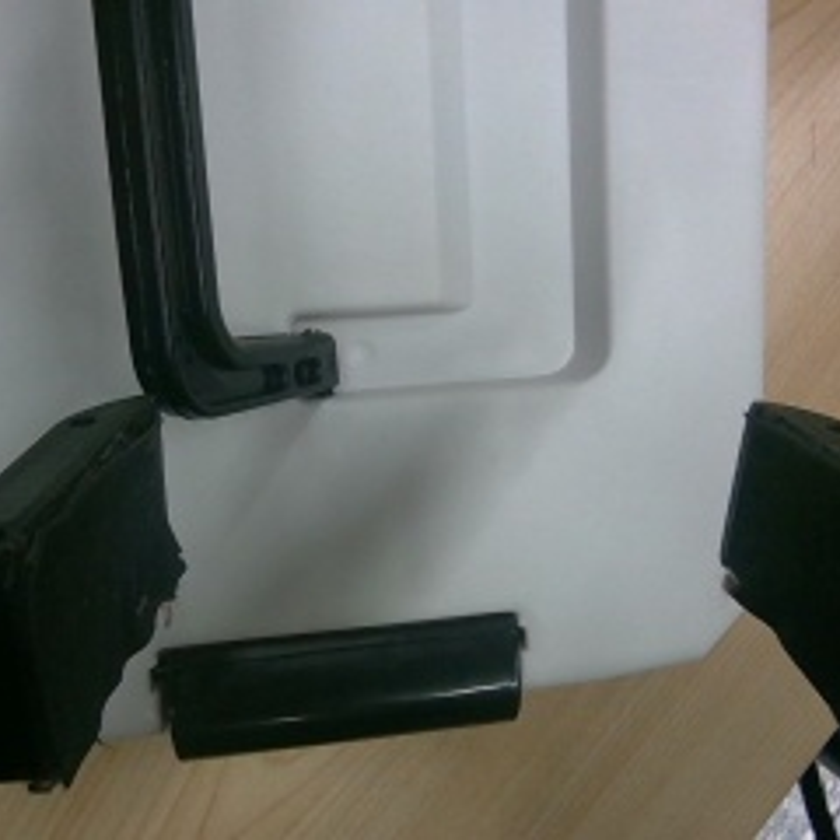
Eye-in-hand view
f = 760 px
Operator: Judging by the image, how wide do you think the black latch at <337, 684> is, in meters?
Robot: 0.021m
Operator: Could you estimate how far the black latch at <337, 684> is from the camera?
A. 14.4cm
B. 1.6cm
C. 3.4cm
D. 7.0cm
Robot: A
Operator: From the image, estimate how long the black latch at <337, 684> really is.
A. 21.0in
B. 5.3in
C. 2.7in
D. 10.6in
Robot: C
